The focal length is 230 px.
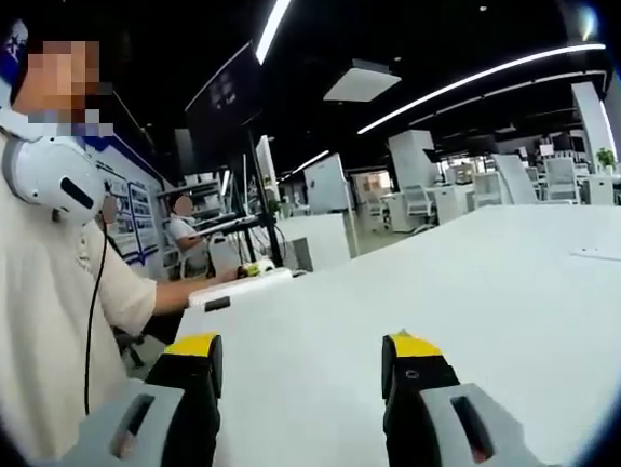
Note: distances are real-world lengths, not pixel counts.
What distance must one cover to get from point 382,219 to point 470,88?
3695 mm

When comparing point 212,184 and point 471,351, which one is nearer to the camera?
point 471,351

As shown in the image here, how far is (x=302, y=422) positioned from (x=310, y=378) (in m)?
0.050

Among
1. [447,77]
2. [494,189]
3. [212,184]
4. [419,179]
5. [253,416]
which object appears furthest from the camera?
[419,179]

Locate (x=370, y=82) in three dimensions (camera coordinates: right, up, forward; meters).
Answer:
(0.901, 2.190, 2.705)

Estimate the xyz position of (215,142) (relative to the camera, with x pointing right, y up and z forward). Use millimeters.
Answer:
(-448, 436, 954)

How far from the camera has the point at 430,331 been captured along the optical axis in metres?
0.194

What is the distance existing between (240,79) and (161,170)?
17.039ft

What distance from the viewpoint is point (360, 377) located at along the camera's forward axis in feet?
0.526

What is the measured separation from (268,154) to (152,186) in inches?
106.40

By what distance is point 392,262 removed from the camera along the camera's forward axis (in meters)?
0.438

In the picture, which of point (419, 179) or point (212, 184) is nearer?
point (212, 184)

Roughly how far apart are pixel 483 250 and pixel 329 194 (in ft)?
7.407

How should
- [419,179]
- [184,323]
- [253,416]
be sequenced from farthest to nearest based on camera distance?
[419,179] → [184,323] → [253,416]

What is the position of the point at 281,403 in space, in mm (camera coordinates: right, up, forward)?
(-22, -137, 144)

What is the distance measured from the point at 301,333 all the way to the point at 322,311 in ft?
0.178

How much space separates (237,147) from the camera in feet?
3.188

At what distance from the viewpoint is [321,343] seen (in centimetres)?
22.4

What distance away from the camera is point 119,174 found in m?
2.159

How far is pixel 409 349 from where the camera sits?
8.9cm

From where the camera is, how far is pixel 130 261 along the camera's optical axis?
216.6cm

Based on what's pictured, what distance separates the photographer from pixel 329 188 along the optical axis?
2539mm

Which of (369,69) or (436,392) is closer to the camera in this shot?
(436,392)
